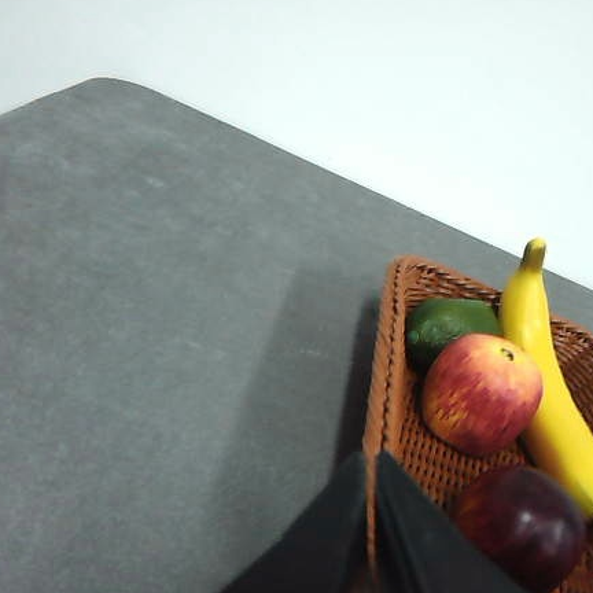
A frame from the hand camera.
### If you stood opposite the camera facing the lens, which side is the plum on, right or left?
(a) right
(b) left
(b) left

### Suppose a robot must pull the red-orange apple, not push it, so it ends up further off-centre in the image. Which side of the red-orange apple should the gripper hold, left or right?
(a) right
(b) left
(a) right

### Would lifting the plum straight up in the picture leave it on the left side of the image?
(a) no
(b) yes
(a) no

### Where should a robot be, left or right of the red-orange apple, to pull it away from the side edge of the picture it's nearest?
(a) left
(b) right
(a) left

